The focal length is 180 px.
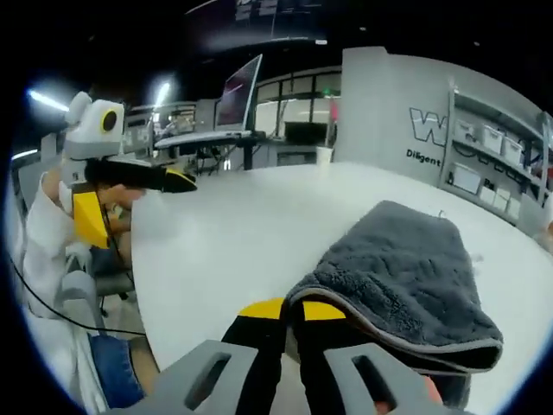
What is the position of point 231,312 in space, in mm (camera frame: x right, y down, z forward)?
(-43, 77, 126)

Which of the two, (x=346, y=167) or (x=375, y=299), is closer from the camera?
(x=375, y=299)

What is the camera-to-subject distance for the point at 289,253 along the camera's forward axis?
0.206 meters

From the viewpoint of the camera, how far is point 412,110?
1781 mm

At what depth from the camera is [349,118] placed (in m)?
2.375

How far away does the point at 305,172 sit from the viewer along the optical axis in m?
0.634

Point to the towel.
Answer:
[406, 277]

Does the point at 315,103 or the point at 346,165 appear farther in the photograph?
the point at 315,103

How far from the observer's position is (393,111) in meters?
1.966

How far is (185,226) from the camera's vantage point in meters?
0.241

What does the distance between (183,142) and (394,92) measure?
282.2 cm

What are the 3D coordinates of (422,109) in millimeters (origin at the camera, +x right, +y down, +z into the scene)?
(1908, -1469, 1666)

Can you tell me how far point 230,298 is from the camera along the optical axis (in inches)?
5.48

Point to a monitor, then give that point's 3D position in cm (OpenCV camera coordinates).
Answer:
(242,86), at (-13.1, -39.4, 45.0)

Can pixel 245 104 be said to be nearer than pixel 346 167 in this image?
Yes

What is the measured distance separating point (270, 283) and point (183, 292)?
8.2cm

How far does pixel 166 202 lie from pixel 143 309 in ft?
0.869

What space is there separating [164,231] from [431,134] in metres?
2.861

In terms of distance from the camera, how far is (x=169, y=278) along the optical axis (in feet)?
0.480
